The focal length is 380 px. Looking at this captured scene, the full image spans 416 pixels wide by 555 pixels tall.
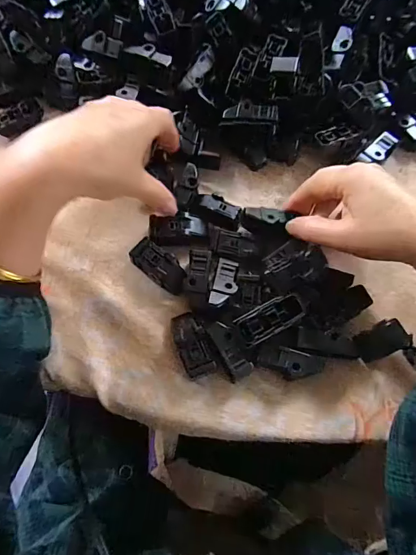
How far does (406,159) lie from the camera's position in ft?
1.215

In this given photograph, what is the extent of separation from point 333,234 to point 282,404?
5.08 inches

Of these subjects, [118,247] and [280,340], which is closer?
[280,340]

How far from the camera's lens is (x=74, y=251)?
318mm

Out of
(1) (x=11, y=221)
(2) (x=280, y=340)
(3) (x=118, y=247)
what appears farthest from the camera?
(3) (x=118, y=247)

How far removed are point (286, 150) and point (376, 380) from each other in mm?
212

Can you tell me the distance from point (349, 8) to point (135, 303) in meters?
0.318

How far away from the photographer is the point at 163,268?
0.976 feet

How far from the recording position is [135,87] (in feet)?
1.096

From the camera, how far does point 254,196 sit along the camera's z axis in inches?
13.56

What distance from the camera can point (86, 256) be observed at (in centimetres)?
31.6

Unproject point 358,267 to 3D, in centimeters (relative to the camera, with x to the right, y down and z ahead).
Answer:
(12.7, -0.8, 32.3)

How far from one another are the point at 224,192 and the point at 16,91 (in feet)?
0.719

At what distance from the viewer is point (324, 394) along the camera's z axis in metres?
0.287

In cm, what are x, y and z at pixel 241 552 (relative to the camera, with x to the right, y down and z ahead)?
(3.6, 30.0, 42.3)

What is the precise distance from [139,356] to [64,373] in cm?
5.4

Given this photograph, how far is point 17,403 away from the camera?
0.861 ft

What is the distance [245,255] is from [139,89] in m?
0.174

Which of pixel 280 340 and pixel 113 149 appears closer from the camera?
pixel 113 149

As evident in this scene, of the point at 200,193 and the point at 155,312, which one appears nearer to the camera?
the point at 155,312

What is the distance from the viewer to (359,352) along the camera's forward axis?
0.293 meters

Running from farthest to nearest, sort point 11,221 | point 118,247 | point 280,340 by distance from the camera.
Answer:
1. point 118,247
2. point 280,340
3. point 11,221

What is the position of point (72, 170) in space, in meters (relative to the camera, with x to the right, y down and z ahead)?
(-0.077, -0.061, 0.218)
